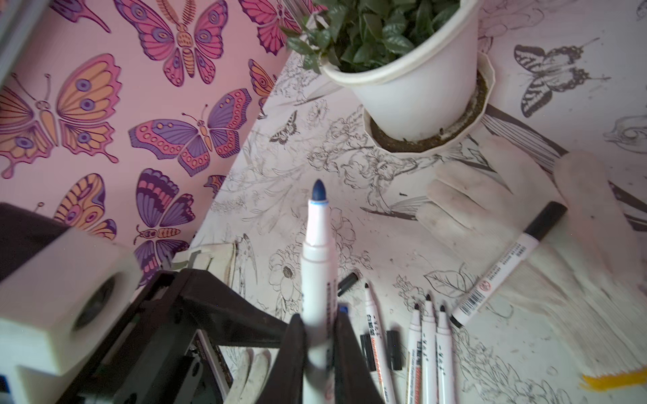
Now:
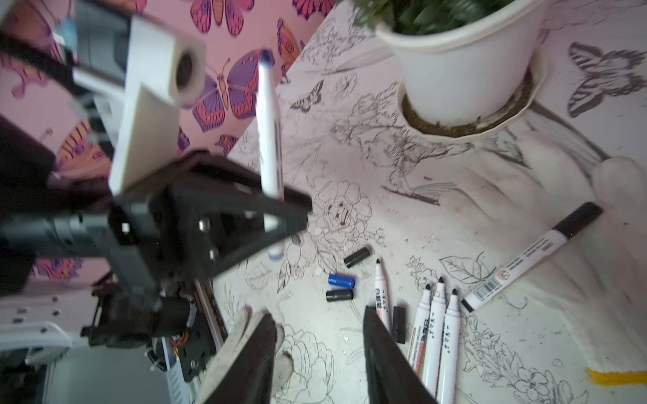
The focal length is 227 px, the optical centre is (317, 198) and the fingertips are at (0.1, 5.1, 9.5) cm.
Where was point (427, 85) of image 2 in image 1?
[384, 110]
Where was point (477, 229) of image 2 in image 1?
[455, 240]
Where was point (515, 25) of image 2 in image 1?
[449, 47]
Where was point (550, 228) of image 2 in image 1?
[522, 231]
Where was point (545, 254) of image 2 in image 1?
[521, 259]
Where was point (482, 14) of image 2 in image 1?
[413, 46]
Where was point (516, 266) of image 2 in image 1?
[495, 275]
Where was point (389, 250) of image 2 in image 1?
[375, 272]
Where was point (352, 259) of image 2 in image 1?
[342, 286]
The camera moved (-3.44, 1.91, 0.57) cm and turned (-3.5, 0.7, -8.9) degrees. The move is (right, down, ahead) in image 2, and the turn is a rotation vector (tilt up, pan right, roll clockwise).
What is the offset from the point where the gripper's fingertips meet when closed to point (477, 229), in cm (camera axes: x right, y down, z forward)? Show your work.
Match in image 1: (455, 240)
Lens distortion: small
Corrected for the turn = (455, 240) rotated by (3.5, -0.7, 8.9) degrees = (443, 246)
Disparity in x = 443 - 477 = -34 px
Pixels from centre = 443 - 317 = 126 px
Depth = (focal length × move right - pixels from centre × move ahead) / disparity = (227 × (-3.44) - 126 × 0.57) / (-34) = (-780.88 - 71.82) / (-34) = -852.7 / (-34) = 25.1 cm
Right of the camera ≈ 17.7 cm
Down from the camera ≈ 3.2 cm
Offset = (right, down, depth) - fingertips = (17.7, 3.2, 25.1) - (0.1, 5.1, 9.5) = (17.6, -1.9, 15.6) cm
Between the fingers? no
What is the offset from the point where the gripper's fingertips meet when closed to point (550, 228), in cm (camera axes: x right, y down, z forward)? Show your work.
Match in image 1: (522, 231)
Lens distortion: small
Corrected for the turn = (522, 231) rotated by (3.5, -0.7, 8.9) degrees = (508, 247)
Disparity in x = 508 - 550 = -42 px
Pixels from centre = 508 - 317 = 191 px
Depth = (focal length × move right - pixels from centre × move ahead) / disparity = (227 × (-3.44) - 191 × 0.57) / (-42) = (-780.88 - 108.87) / (-42) = -889.75 / (-42) = 21.2 cm
Right of the camera ≈ 21.8 cm
Down from the camera ≈ 2.6 cm
Offset = (right, down, depth) - fingertips = (21.8, 2.6, 21.2) - (0.1, 5.1, 9.5) = (21.7, -2.5, 11.7) cm
Between the fingers? no
